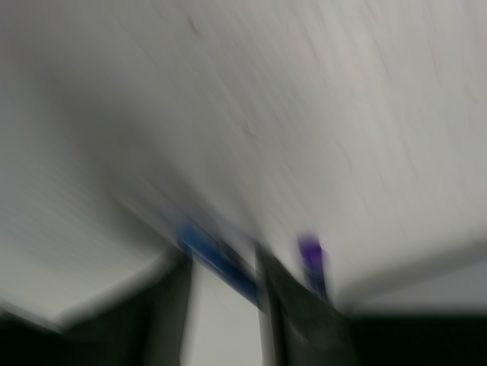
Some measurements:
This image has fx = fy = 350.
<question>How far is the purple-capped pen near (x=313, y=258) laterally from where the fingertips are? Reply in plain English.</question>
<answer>3.8 centimetres to the right, roughly.</answer>
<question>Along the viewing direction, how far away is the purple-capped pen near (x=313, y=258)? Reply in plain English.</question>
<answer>Approximately 14.9 centimetres.</answer>
